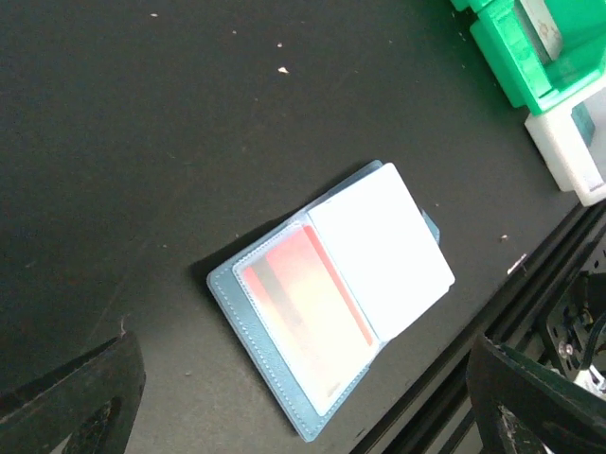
[request] What distance is pixel (506, 205) from the camera at?
[reply] 36.0 cm
[request] What distance is the red card at (308, 317) from the camera at?
[reply] 20.2 cm
[request] What distance is the card holder at (256, 340) from the camera at?
[reply] 18.4 cm
[request] What distance is pixel (188, 340) from the camera at?
[reply] 17.6 cm
